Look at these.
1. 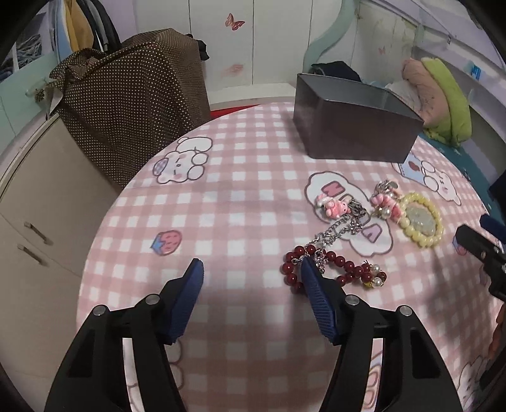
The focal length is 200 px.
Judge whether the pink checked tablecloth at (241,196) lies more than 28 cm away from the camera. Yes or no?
No.

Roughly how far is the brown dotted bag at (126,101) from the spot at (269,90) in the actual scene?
93.9 cm

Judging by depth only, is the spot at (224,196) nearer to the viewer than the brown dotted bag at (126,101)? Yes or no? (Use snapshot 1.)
Yes.

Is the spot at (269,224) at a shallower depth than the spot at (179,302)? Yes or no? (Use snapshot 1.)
No.

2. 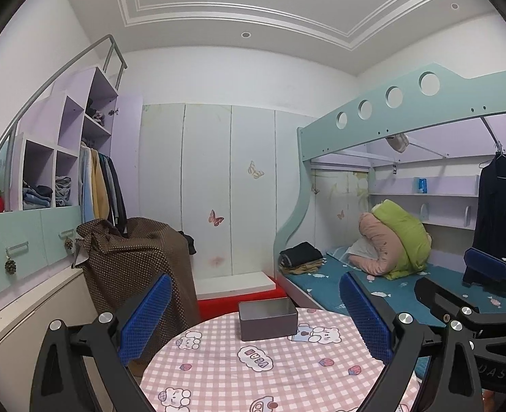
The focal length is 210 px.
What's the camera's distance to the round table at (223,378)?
It's roughly 31.1 cm from the lens.

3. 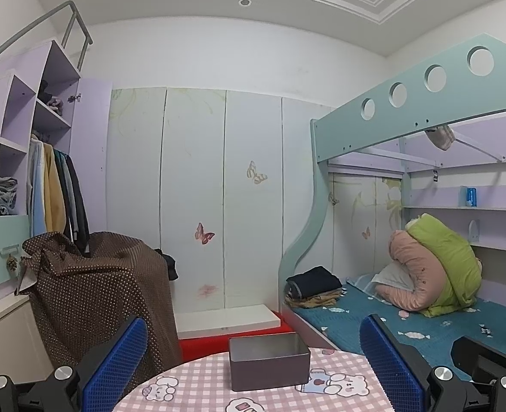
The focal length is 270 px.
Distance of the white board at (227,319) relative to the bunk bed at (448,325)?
Best guess: 130.4 cm.

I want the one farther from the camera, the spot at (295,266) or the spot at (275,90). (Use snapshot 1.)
The spot at (275,90) is deeper.

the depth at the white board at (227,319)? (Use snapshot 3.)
149.4 cm from the camera.

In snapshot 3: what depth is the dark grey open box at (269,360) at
It's 39.8 cm away.

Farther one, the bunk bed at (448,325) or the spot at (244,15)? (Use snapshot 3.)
The spot at (244,15) is further away.

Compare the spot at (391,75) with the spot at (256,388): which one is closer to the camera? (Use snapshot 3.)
The spot at (256,388) is nearer the lens.

